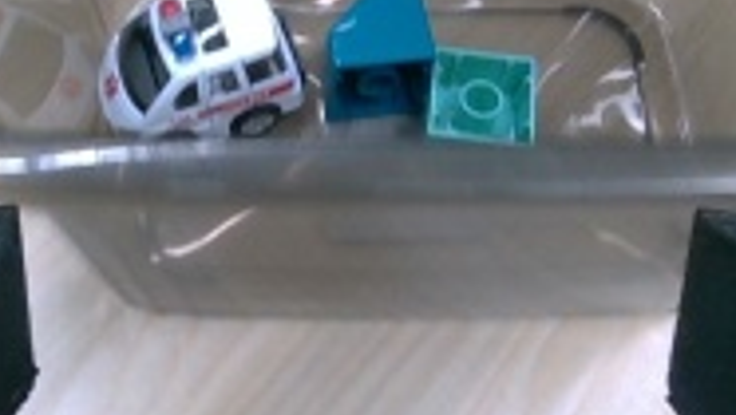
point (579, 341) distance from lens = 269 millimeters
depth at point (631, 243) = 223 millimeters
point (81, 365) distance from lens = 250 millimeters
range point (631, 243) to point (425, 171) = 100 millimeters
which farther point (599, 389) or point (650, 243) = Point (599, 389)
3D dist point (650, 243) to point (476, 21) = 124 millimeters
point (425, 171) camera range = 142 millimeters
